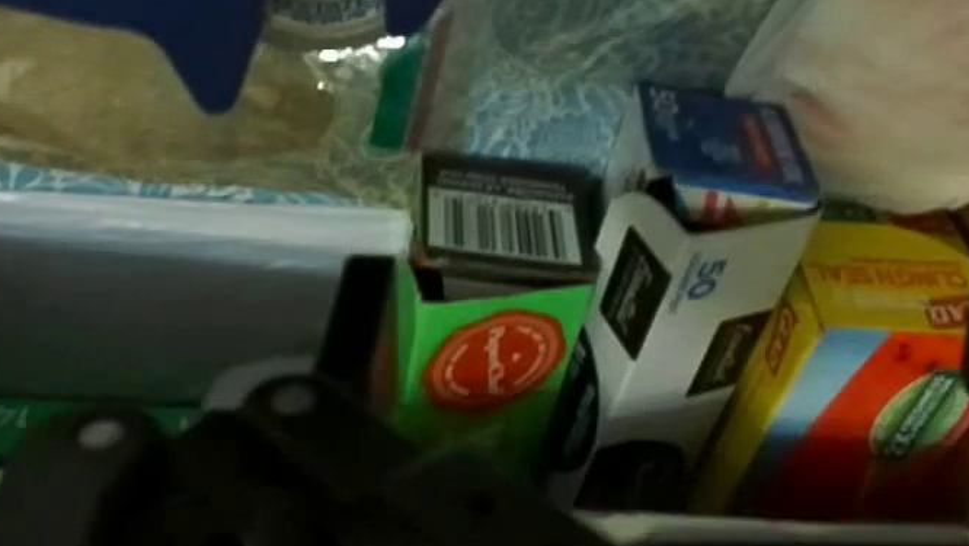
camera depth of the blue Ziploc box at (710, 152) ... 263 mm.
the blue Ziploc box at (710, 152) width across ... 50 mm.
